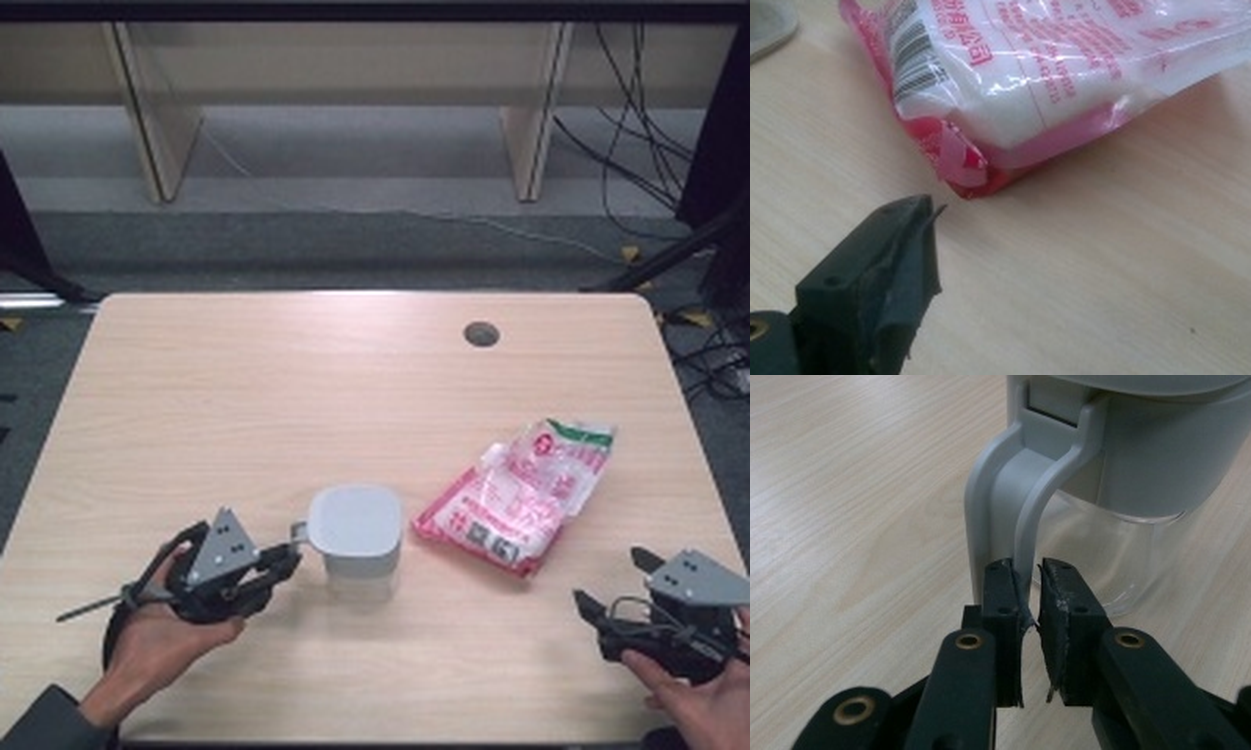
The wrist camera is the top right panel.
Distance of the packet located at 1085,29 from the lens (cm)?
Around 16.7cm

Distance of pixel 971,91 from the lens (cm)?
Around 15.5cm

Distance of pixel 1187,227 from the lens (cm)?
Around 17.4cm

